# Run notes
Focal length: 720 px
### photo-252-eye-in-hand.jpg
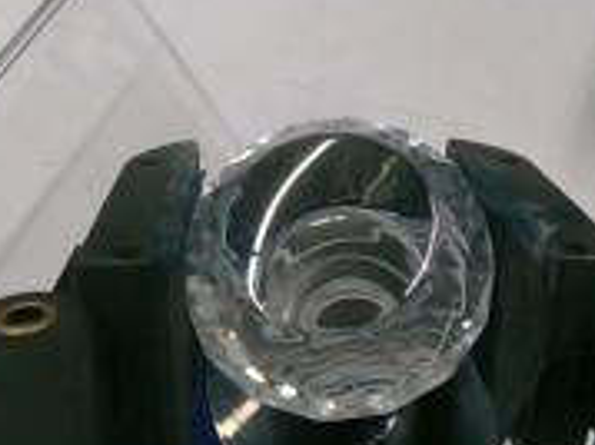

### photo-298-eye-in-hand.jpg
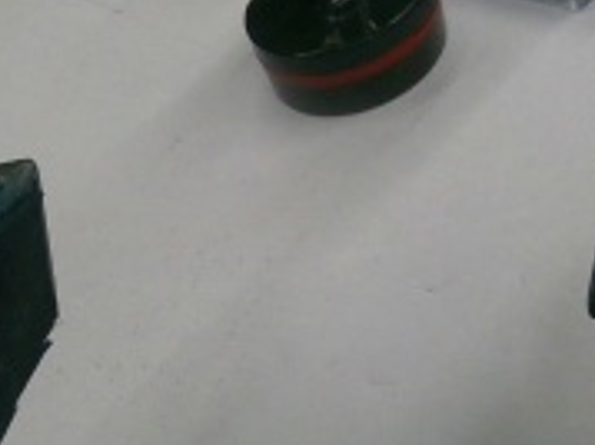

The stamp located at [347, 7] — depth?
~184 mm
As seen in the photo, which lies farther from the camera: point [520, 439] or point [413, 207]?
Point [413, 207]
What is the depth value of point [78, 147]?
~229 mm
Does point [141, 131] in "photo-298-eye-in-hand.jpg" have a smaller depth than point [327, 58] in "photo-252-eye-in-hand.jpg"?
Yes
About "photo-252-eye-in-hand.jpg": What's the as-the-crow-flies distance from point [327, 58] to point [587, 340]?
~220 mm
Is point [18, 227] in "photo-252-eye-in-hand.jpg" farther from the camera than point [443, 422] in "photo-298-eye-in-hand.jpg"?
Yes
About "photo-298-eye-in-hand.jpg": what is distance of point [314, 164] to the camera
~188 mm
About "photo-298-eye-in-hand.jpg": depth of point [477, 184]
~167 mm
